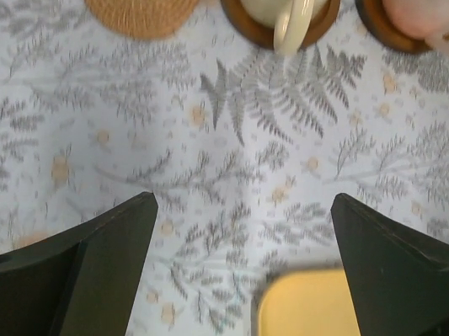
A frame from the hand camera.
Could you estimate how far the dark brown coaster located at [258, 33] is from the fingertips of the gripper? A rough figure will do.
roughly 18 centimetres

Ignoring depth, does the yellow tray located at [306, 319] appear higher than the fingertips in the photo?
no

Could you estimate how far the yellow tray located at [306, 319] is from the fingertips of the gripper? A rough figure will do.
roughly 17 centimetres

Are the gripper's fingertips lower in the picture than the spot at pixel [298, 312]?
no

